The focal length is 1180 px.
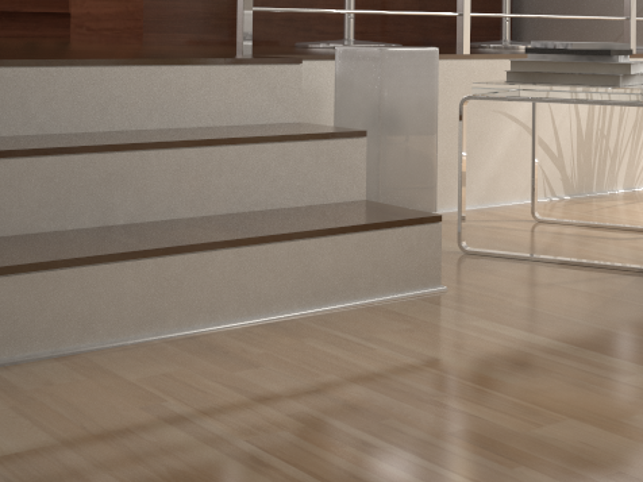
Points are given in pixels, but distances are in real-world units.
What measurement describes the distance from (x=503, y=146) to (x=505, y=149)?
0.05 ft

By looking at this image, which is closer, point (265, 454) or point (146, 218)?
point (265, 454)

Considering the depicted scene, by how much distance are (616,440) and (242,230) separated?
869 mm

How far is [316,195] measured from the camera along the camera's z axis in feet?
8.32

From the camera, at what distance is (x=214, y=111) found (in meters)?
2.65

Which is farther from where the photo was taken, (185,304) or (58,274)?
(185,304)

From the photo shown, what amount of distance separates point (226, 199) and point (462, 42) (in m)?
1.26

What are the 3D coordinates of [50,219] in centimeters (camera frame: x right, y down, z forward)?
(-49, -4, 220)

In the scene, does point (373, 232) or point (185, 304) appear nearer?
point (185, 304)

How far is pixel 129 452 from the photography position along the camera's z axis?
1554 millimetres

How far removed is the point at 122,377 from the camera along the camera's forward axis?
186 centimetres

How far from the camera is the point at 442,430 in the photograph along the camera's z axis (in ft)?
5.36

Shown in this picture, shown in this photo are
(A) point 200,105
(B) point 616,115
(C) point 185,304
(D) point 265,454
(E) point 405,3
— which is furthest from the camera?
(E) point 405,3

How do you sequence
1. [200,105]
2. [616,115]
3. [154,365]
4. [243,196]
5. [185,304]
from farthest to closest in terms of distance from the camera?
[616,115] > [200,105] > [243,196] > [185,304] > [154,365]

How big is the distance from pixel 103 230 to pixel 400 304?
574mm

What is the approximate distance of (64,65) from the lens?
2.42 meters

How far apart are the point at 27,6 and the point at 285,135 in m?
3.58

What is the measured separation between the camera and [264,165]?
245 cm

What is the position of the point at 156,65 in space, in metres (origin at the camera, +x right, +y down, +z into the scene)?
(-0.36, -0.37, 2.55)

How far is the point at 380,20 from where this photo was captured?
4.80 metres

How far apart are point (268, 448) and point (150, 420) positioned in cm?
19

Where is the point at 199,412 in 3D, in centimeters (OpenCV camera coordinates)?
(-16, 22, 170)

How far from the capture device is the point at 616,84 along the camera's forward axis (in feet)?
8.67
